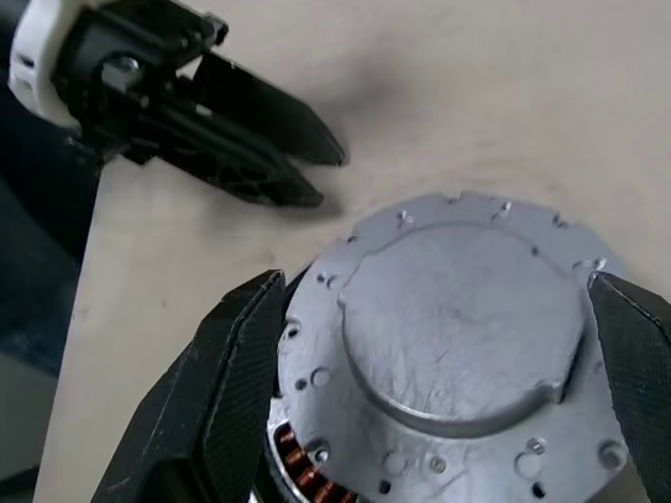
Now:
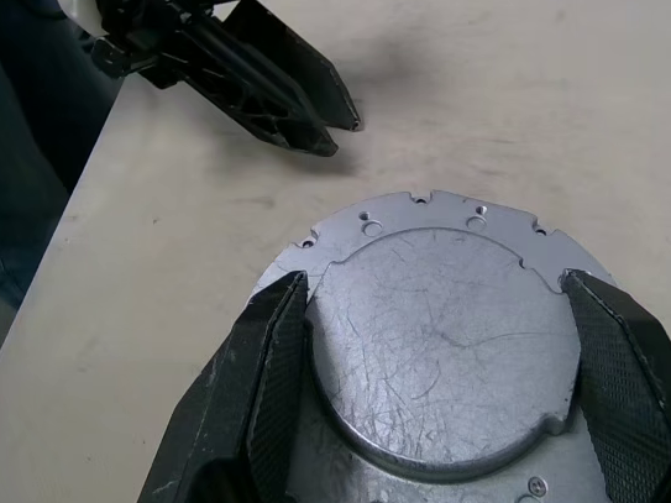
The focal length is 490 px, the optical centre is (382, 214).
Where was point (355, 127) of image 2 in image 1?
[340, 162]
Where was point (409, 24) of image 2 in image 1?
[373, 35]
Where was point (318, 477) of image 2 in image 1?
moved
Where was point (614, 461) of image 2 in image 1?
on the gripper
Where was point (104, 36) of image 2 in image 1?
[73, 129]
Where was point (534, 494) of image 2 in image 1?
moved
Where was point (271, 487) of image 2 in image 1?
on the gripper
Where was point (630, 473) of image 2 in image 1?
on the gripper
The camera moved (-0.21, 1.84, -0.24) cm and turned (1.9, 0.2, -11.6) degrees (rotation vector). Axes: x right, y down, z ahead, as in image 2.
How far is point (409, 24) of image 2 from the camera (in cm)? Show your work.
Same point in image 1: (373, 35)
Lens distortion: small
Corrected for the turn = (373, 35) rotated by (-1.9, -0.2, 11.6) degrees = (406, 55)
Disparity in y = 55 - 24 = 31 px
Pixels from centre = 55 - 214 = -159 px
Depth = (focal length * move down - pixels from centre * move ahead) / disparity = (490 * 1.84 - (-159) * (-0.24)) / 31 = (901.6 - 38.16) / 31 = 863.44 / 31 = 27.9 cm
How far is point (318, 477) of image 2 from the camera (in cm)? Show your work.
Same point in image 1: it moved, so can't triangulate
Depth ≈ 8.1 cm
